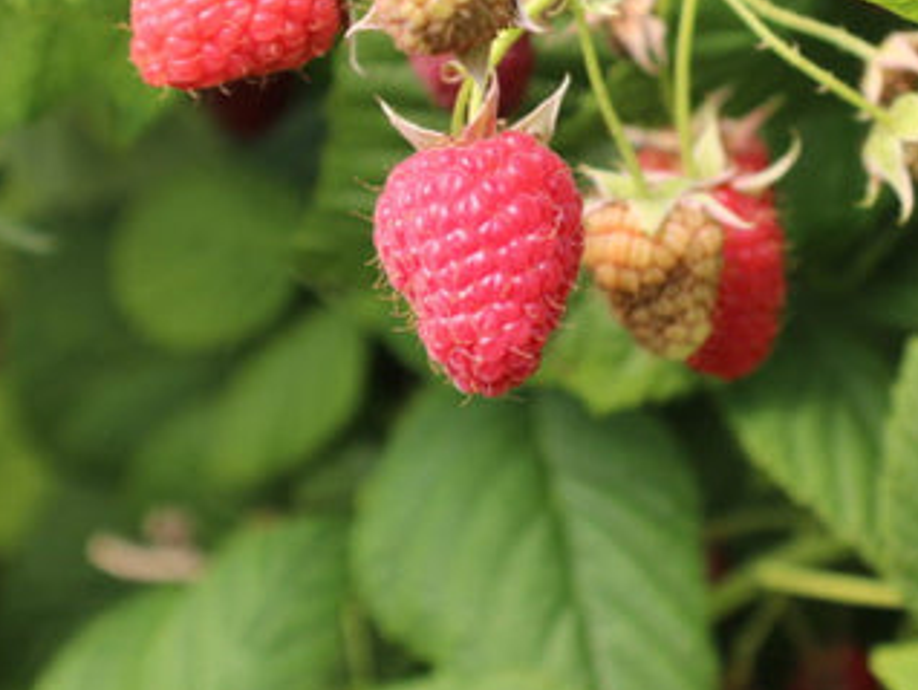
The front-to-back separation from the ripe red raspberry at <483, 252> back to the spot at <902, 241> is 94 mm.
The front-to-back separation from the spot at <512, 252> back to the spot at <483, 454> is 104 mm.
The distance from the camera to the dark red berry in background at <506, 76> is 270 mm.
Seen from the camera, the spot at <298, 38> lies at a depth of 247 mm.
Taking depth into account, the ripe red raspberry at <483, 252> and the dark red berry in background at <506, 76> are 35 mm apart.
